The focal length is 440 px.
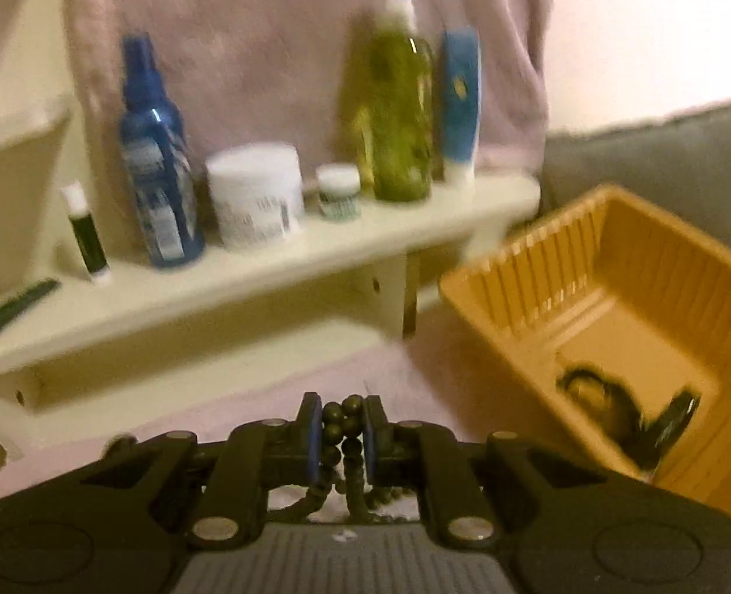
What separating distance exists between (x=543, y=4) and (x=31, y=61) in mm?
442

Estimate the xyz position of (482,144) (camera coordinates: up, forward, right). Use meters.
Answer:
(0.146, 0.391, 0.114)

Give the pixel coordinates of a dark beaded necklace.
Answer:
(342,437)

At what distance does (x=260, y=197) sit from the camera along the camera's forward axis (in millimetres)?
261

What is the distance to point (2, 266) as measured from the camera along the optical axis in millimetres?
245

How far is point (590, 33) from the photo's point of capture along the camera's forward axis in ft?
1.453

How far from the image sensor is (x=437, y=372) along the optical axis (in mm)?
316

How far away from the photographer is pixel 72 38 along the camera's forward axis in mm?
197

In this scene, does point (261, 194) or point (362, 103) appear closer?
point (261, 194)

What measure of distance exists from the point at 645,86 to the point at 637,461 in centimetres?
61.9

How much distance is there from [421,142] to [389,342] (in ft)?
0.524

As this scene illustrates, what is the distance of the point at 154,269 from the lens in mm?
266

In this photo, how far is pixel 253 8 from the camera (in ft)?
0.782

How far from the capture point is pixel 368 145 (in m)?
0.330

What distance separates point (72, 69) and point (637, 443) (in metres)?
0.428

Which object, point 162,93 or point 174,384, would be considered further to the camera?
point 174,384

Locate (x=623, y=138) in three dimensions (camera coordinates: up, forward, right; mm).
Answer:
(163, 372, 269)

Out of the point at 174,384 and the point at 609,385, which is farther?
the point at 174,384
